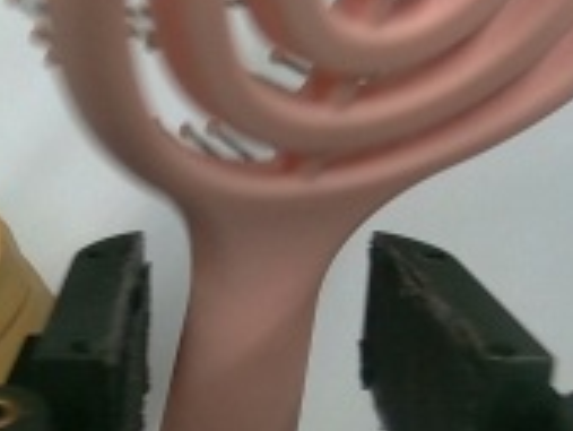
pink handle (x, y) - (232, 402)
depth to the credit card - not visible
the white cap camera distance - not visible
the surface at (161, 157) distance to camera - 78 mm
